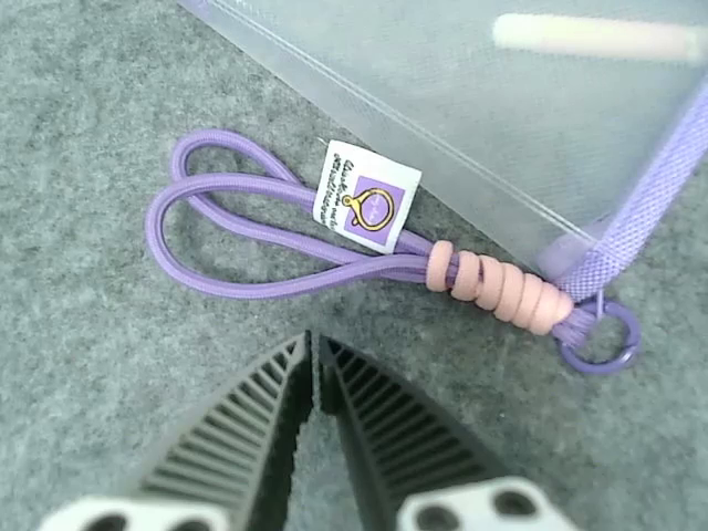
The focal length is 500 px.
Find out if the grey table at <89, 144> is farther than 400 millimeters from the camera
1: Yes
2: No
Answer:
2: No
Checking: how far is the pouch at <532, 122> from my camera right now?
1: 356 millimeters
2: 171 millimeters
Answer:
2: 171 millimeters
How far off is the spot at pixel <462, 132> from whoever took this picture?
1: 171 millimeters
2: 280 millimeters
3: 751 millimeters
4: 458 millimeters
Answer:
1: 171 millimeters
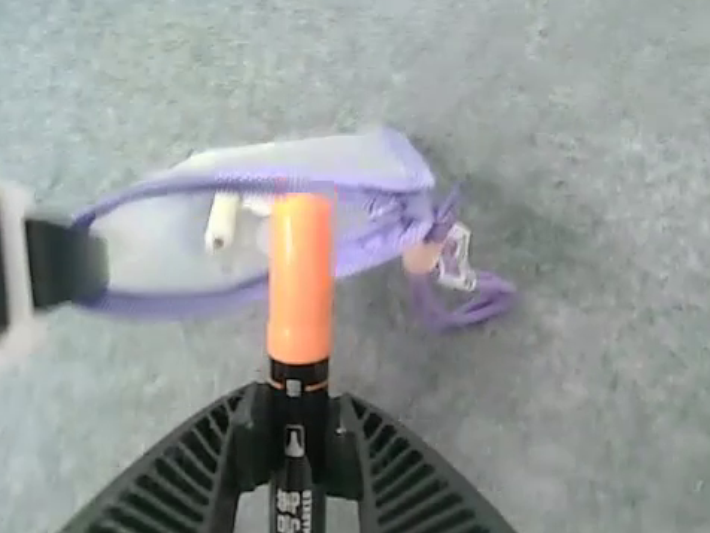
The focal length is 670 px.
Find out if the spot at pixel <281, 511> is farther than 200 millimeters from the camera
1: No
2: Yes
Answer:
1: No
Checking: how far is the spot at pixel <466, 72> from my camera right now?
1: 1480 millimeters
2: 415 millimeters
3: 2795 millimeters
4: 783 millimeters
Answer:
2: 415 millimeters
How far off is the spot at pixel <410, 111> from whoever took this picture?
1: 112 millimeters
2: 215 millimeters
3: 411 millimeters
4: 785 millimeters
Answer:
3: 411 millimeters
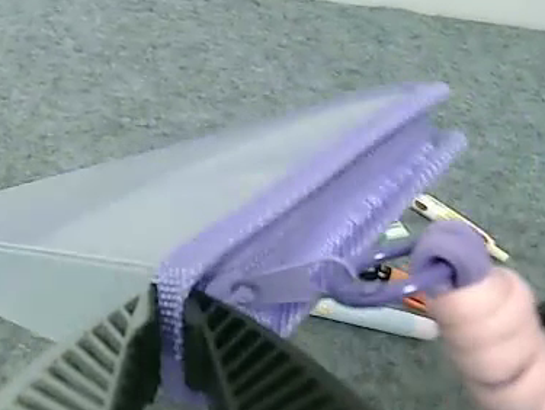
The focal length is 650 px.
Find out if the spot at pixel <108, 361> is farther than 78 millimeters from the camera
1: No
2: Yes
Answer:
2: Yes
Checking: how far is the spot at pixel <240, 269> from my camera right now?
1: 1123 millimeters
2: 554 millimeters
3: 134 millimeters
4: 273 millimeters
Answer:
3: 134 millimeters
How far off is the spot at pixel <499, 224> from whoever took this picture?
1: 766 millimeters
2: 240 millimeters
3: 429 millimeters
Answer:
3: 429 millimeters
